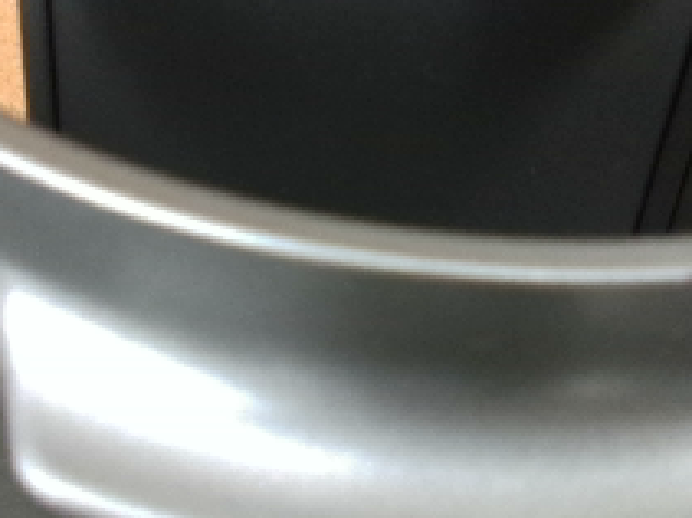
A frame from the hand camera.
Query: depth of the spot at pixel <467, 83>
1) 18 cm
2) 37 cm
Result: 1
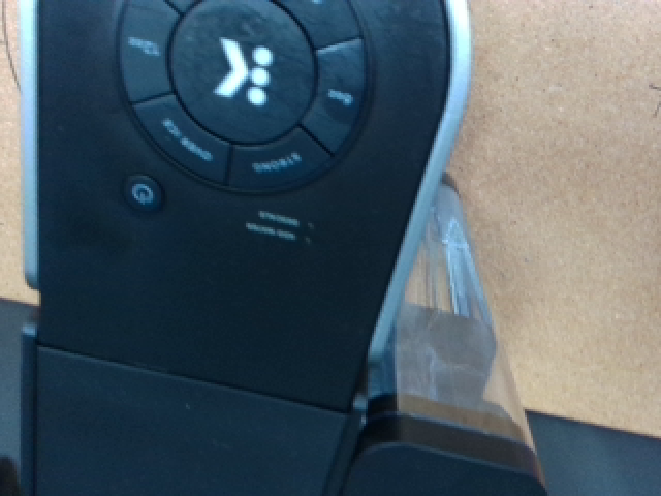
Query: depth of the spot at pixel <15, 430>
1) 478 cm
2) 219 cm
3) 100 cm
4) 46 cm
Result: 4
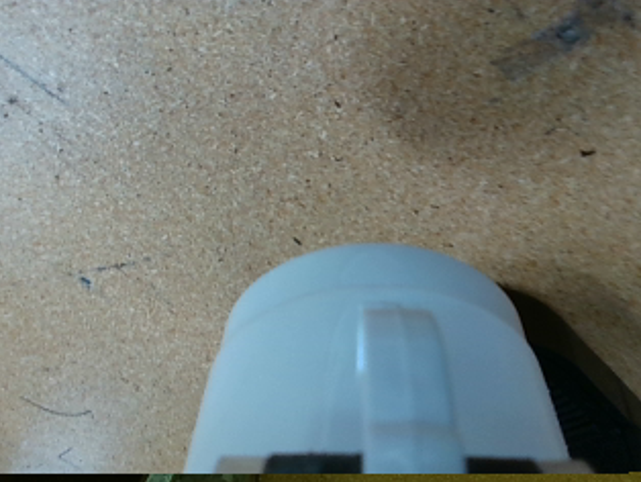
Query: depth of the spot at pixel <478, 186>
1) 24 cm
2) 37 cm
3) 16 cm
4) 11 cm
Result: 1
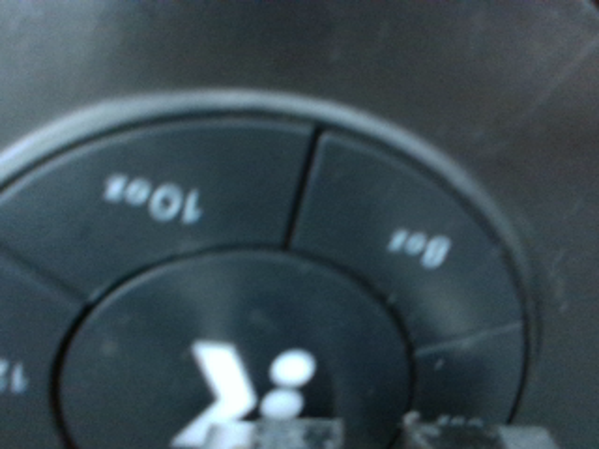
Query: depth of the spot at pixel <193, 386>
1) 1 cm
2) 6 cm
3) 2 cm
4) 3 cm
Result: 2
